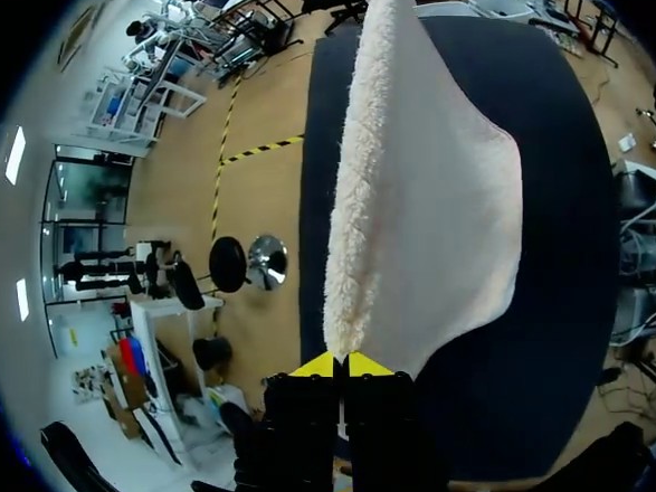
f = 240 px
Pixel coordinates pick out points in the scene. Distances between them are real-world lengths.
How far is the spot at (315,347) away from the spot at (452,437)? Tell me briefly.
Estimated: 0.36 metres.
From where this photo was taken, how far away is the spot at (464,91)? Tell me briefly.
It's 0.33 metres away.
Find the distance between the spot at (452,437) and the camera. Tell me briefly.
I'd say 0.31 metres.
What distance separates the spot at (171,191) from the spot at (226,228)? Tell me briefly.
Roughly 1.27 metres.
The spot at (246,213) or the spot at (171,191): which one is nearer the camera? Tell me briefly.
the spot at (246,213)
